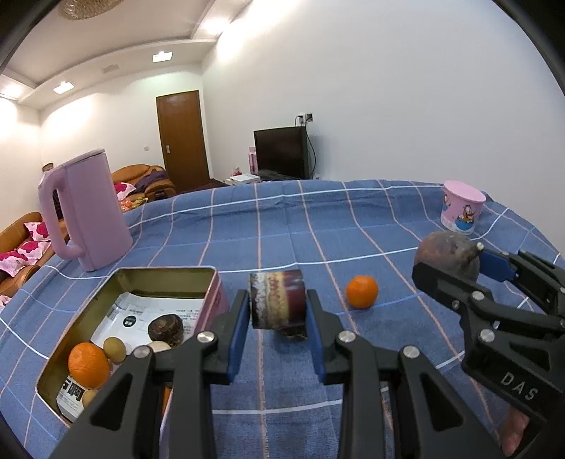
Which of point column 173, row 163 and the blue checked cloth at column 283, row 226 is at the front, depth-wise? The blue checked cloth at column 283, row 226 is closer to the camera.
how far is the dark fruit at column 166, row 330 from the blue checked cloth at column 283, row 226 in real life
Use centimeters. Roughly 26.6 cm.
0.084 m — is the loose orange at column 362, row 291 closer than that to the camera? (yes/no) no
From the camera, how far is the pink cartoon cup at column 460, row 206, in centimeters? Looks like 29.4 cm.
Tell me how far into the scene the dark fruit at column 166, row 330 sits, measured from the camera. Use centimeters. I'd say 16.3 cm.
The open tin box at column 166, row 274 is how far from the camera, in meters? I'd say 0.221 m.
